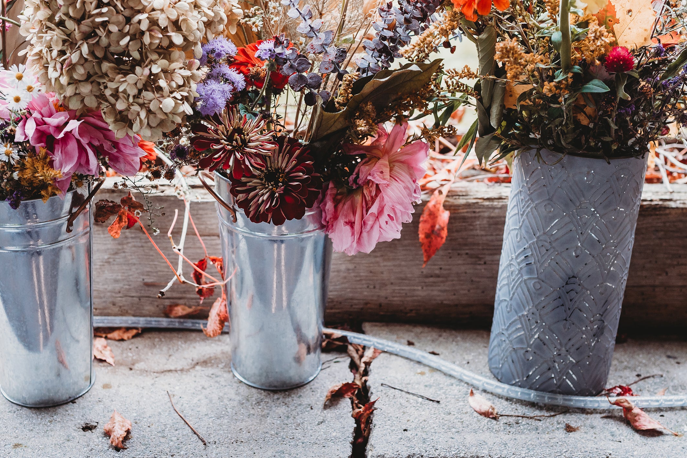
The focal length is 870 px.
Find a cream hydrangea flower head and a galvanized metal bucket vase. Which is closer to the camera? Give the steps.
Cream hydrangea flower head: pixel (118, 14), depth ≈ 70.8 cm
Galvanized metal bucket vase: pixel (563, 271), depth ≈ 88.3 cm
Comparison: 70.8 < 88.3
Closer: cream hydrangea flower head
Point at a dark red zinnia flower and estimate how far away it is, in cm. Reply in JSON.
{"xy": [278, 185], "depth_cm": 79.8}
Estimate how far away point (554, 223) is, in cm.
87.4
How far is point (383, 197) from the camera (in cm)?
83.1
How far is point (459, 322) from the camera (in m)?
1.099
